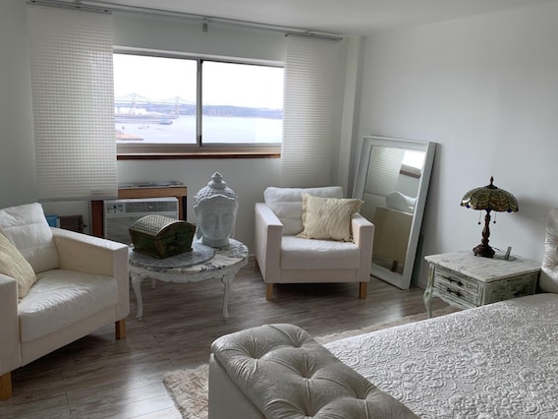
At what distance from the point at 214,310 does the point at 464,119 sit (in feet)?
7.63

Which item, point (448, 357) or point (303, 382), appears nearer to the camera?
point (303, 382)

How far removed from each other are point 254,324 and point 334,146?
7.42 ft

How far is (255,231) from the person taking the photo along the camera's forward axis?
14.1 ft

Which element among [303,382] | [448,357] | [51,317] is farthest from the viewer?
[51,317]

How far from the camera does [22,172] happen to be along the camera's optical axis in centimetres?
369

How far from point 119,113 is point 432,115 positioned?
101 inches

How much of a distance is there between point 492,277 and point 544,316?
0.39 m

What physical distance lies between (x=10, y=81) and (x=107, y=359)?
7.13ft

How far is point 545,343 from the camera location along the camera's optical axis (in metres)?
2.20

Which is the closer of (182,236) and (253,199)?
(182,236)

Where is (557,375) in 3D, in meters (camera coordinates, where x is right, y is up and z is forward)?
(1.08, -0.64, 1.94)

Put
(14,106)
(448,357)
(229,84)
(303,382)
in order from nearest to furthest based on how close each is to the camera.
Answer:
(303,382) < (448,357) < (14,106) < (229,84)

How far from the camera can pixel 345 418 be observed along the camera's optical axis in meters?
1.45

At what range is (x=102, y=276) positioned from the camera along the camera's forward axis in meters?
2.88

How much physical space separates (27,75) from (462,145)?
10.8ft

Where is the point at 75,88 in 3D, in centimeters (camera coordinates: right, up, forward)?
(-152, 90, 364)

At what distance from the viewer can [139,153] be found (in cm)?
414

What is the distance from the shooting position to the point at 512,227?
341 centimetres

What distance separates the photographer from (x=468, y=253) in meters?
3.33

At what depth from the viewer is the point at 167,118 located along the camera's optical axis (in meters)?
4.27

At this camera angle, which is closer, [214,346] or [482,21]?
[214,346]

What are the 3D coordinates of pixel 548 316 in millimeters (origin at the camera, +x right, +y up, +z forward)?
(1347, -533, 2499)
